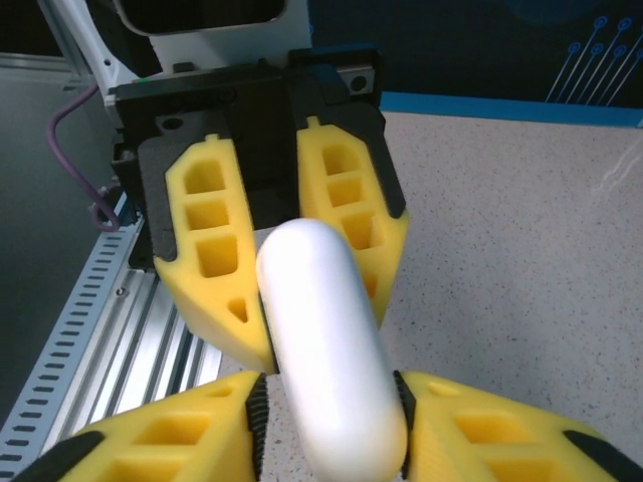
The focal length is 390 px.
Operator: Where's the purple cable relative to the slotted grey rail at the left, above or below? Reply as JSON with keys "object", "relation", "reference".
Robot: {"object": "purple cable", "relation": "above", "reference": "slotted grey rail"}
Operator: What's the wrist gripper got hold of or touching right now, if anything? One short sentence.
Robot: It's holding a smooth white rounded capsule-shaped object.
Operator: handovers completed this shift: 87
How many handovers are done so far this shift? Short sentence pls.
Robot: 87 handovers have been completed this shift.
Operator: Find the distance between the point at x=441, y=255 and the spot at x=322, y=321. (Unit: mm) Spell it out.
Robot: four hundred thirteen millimetres
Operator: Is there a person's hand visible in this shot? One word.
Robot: No
